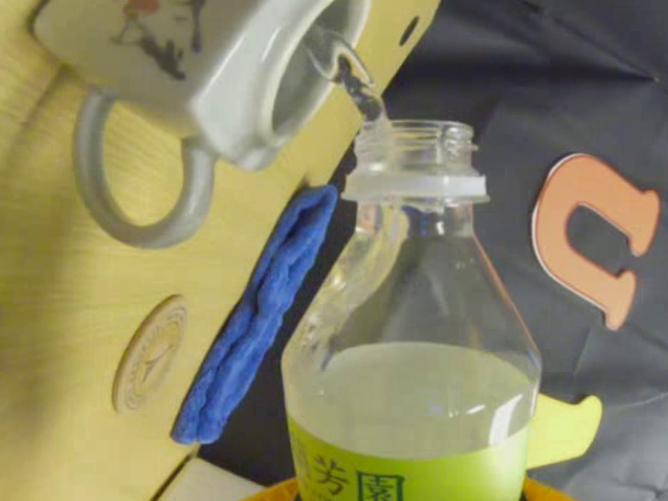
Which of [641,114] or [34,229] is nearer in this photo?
[34,229]

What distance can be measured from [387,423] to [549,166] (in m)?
0.853

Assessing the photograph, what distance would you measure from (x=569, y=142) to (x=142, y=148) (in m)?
0.869

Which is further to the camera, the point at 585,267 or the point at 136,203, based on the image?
the point at 585,267

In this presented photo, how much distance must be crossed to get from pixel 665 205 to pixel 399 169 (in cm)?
106.3

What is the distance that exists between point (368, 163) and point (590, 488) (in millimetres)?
955

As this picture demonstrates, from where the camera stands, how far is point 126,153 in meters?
0.169

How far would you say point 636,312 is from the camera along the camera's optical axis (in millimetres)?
790

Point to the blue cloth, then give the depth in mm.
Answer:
(255, 312), 508 mm

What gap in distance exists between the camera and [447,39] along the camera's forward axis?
830 mm

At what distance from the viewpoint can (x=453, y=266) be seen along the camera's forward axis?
0.097m

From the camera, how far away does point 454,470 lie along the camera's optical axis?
0.266ft

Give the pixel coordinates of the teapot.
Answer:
[216,34]

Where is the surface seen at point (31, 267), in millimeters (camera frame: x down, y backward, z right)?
(4, -142, -114)

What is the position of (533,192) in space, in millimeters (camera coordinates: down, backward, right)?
(-129, -788, 368)

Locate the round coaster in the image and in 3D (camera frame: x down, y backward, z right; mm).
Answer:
(149, 354), at (80, -301, -135)

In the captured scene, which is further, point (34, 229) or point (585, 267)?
point (585, 267)

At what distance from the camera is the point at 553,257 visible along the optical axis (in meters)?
0.774

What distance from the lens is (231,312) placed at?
0.499 meters

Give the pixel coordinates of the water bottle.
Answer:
[410,426]

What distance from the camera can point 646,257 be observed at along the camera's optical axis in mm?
817
